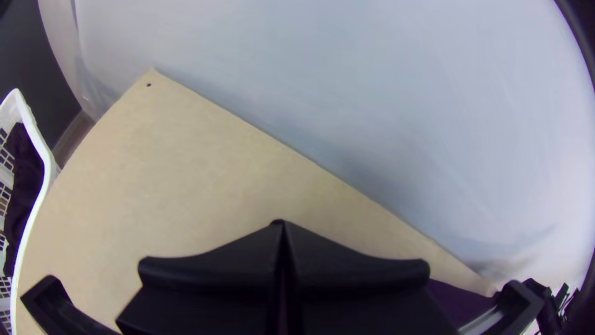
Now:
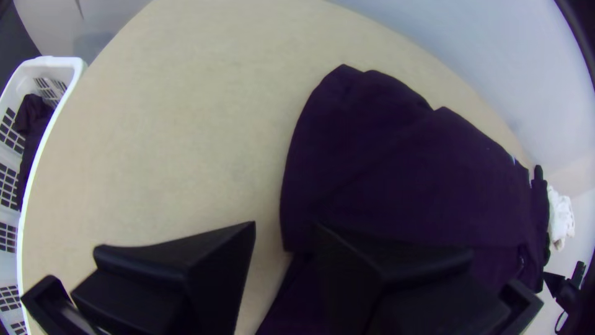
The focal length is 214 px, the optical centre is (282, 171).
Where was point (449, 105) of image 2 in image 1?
hidden
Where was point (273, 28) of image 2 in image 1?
[204, 209]
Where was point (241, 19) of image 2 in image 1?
[177, 187]
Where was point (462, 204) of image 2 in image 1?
out of view
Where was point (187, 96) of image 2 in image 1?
[122, 276]
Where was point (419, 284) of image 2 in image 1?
on the gripper
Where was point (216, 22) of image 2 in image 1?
[154, 185]
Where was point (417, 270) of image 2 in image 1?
on the gripper
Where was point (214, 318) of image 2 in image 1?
on the gripper
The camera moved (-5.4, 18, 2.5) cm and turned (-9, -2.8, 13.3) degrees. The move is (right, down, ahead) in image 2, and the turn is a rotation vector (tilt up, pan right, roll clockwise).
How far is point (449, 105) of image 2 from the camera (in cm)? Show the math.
Match in image 1: hidden, so can't triangulate
Depth ~ 22.2 cm
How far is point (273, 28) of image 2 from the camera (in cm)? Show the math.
Match in image 1: (204, 209)
Lens distortion: too large to triangulate
Depth ~ 19.7 cm
